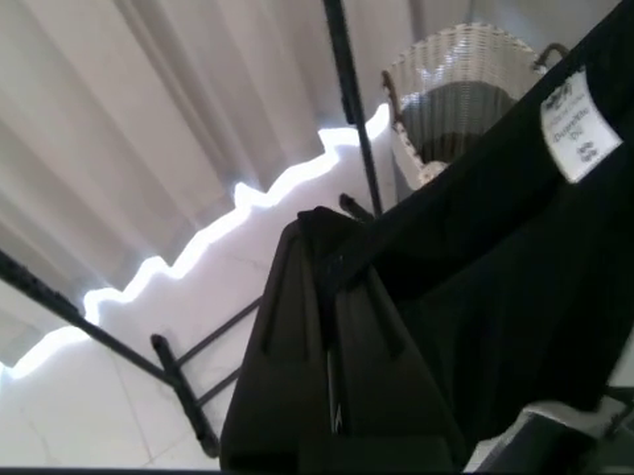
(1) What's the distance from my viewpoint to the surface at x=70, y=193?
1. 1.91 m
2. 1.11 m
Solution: 2. 1.11 m
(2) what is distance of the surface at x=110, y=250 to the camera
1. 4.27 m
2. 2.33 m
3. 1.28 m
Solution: 3. 1.28 m
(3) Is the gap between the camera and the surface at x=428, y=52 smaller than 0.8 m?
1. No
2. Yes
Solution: 1. No
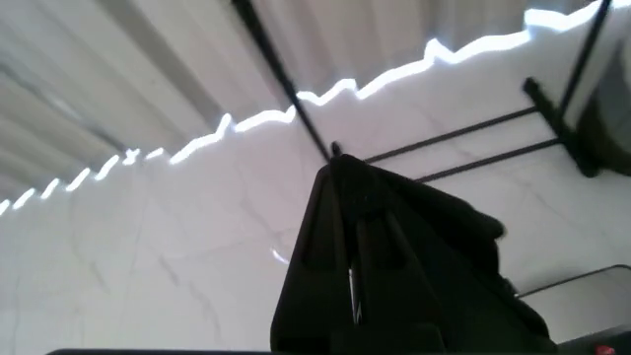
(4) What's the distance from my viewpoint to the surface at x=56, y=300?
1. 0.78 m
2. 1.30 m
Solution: 2. 1.30 m
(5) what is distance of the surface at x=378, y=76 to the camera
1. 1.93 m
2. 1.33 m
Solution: 2. 1.33 m
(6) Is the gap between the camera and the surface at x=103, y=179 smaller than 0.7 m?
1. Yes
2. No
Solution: 2. No
